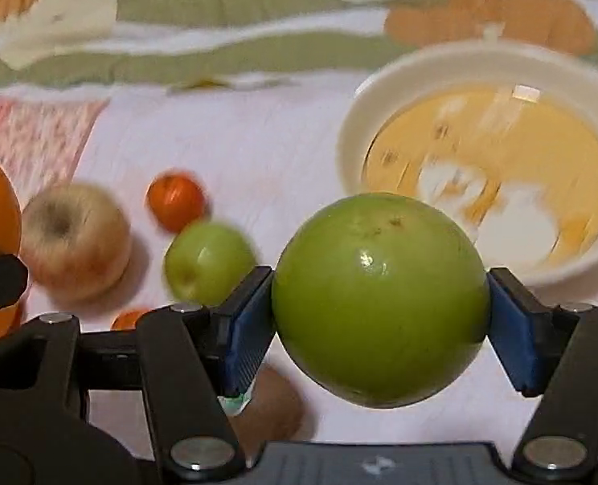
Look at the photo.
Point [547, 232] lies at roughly 0.33 m from the camera.
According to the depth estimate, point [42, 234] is 0.33 m from the camera.
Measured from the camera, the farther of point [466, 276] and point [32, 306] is point [32, 306].
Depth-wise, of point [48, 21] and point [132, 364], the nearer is point [132, 364].
